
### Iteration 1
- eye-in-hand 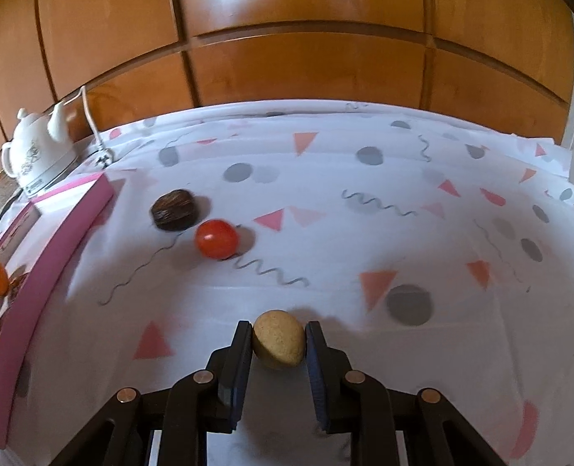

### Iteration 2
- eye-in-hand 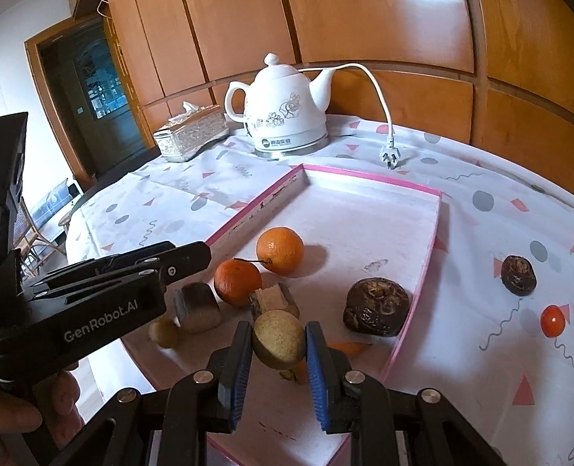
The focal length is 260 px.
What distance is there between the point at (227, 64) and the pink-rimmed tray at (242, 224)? about 60.6 cm
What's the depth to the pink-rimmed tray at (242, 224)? about 27.1 cm
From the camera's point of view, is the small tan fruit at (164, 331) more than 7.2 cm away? yes
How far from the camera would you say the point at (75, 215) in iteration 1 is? about 18.2 cm
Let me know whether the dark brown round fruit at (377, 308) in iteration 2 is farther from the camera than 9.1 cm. yes
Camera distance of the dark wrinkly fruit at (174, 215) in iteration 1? about 18.8 cm
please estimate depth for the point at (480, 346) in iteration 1 about 10.7 cm
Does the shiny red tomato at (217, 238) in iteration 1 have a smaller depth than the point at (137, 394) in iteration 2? no
